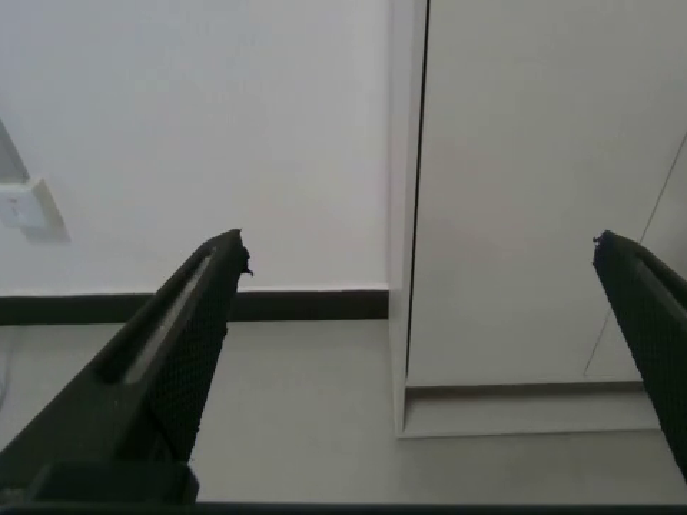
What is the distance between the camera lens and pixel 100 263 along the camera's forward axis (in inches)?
32.60

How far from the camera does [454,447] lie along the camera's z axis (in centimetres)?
70.5

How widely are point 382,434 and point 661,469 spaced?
17.16 inches

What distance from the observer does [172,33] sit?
2.041 feet

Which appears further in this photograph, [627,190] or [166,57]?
[166,57]

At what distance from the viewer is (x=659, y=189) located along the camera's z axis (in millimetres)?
436

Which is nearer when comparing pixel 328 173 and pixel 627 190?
pixel 627 190

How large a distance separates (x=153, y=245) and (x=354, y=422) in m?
0.44

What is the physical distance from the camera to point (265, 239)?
0.79 m

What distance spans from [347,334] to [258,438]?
237mm

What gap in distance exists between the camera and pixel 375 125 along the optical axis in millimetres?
677

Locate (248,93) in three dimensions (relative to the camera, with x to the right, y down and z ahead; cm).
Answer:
(-13.2, -22.8, 66.1)

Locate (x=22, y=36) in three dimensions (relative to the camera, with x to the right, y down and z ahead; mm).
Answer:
(-411, -284, 631)

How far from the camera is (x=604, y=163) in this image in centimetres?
42.1

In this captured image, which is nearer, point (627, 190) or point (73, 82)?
point (627, 190)

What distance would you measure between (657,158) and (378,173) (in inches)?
15.43

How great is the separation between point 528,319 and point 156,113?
57.8 centimetres

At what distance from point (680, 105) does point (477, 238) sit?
21.6cm

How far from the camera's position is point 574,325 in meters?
0.56

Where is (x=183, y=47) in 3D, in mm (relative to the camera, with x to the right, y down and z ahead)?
(-209, -276, 631)

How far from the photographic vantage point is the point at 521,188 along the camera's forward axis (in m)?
0.44
